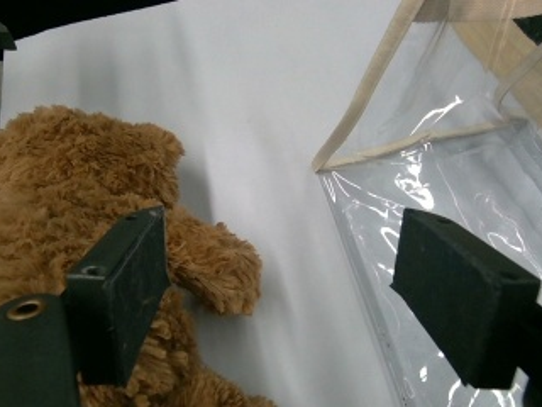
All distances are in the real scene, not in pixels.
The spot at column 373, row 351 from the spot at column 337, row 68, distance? Approx. 28.3 centimetres.
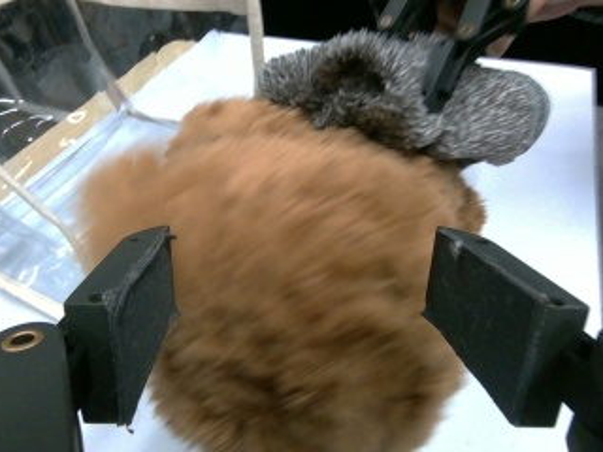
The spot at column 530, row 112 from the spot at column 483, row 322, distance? Approx. 17.7 centimetres.
